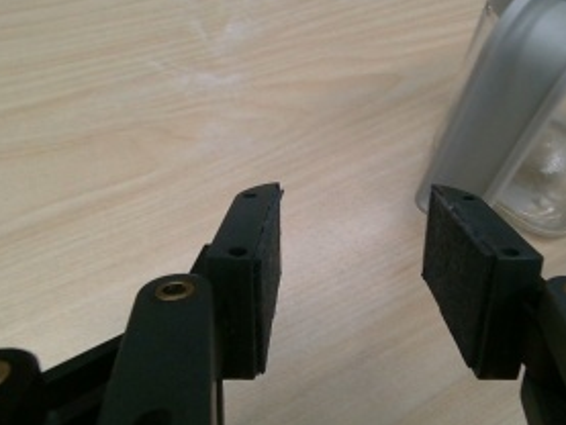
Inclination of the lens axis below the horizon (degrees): 54
